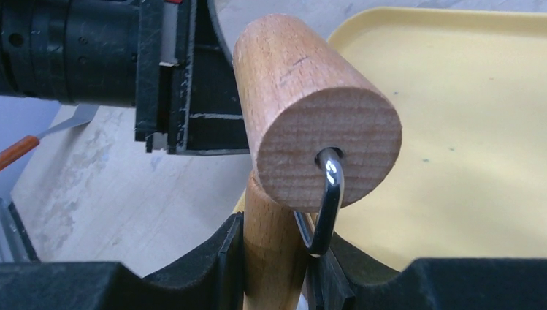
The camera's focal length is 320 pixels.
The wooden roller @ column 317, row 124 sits 0.064 metres from the camera.
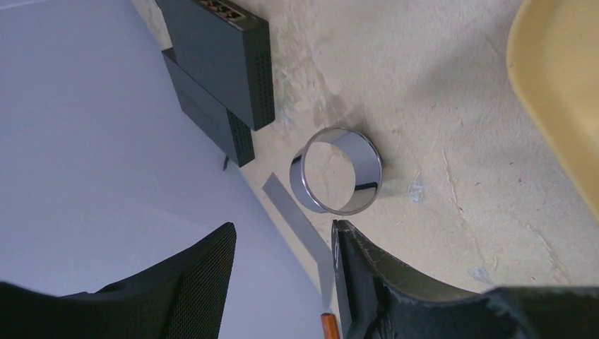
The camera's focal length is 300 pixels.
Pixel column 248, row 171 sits 0.460 metres from the camera.
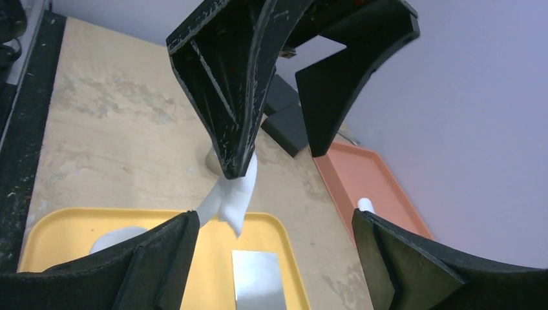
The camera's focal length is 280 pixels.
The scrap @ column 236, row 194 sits 0.178 metres from the camera.
